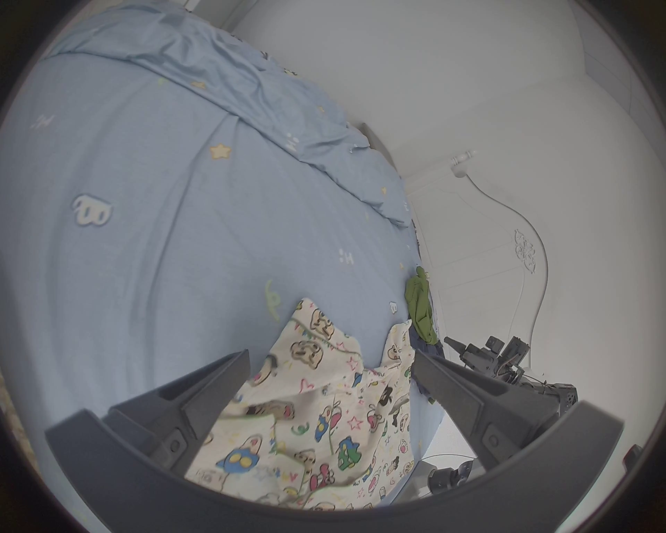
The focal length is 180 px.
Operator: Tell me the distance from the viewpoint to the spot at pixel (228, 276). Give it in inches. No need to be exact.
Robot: 8 in.
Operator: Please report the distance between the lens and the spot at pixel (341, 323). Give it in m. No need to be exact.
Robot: 0.31 m.
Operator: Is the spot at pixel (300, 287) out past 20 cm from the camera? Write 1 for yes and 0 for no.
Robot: 1
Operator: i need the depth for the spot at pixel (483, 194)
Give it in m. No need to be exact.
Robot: 0.79 m.
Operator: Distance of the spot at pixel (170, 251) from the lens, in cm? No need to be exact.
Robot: 15 cm.
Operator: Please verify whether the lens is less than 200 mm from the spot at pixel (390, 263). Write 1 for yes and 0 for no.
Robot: 0
